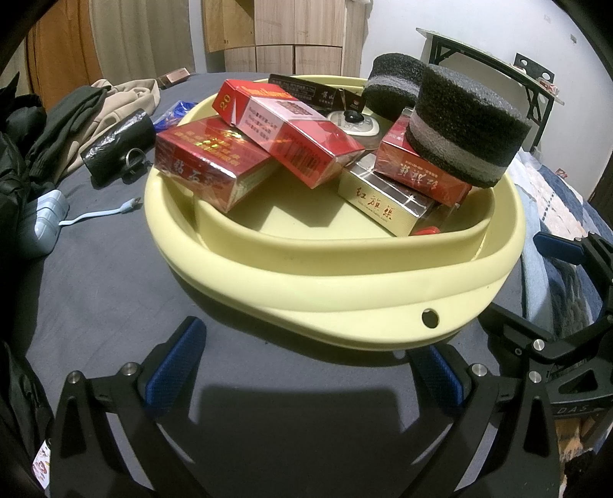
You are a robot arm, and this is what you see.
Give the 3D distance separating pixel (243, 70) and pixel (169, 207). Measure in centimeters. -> About 194.4 cm
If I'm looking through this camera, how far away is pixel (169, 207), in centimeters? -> About 10.1 cm
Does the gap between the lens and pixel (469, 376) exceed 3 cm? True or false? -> True
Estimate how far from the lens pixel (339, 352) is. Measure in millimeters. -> About 108 mm
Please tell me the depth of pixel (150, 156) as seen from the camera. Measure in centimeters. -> About 19.5 cm
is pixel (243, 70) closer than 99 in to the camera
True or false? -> True
